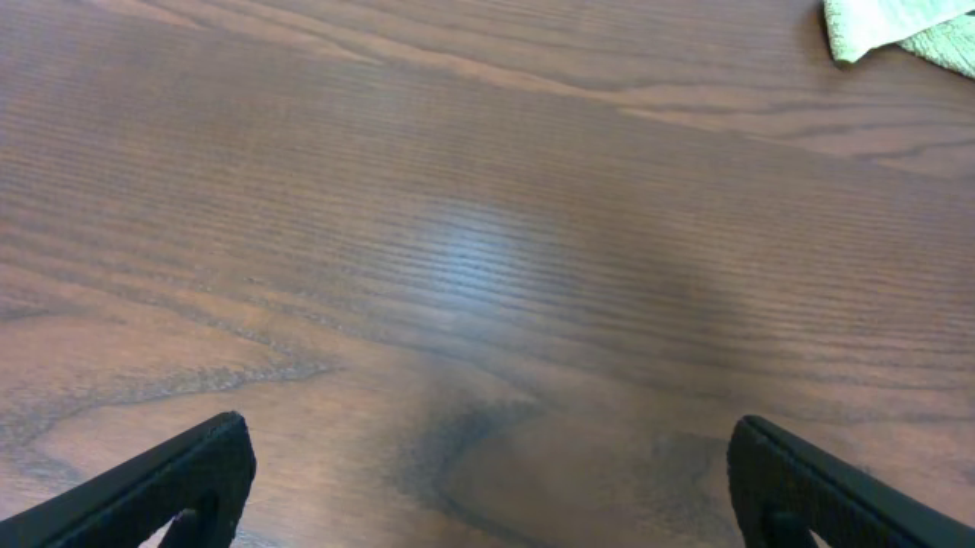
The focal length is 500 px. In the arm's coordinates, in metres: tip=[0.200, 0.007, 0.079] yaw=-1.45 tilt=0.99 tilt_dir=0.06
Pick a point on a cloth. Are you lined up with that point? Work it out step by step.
Cloth: pixel (930, 25)
Going straight down, the gripper lands at: (456, 510)
Gap right in the image ≈ 0.314 m
Gap up in the image ≈ 0.306 m
Image right, in the arm's axes = (cos(yaw), sin(yaw)) = (cos(-1.45), sin(-1.45)) = (0.121, -0.993)
Image up, in the arm's axes = (-sin(yaw), cos(yaw)) = (0.993, 0.121)
Move = gap right × image right + gap up × image up = 0.314 × (0.121, -0.993) + 0.306 × (0.993, 0.121) = (0.342, -0.275) m
Goal = tip + move = (0.200, 0.007) + (0.342, -0.275) = (0.542, -0.268) m
Length of the move = √(0.342² + (-0.275)²) = 0.439 m
Lined up (within 0.02 m)? 0.439 ≥ 0.02, so no
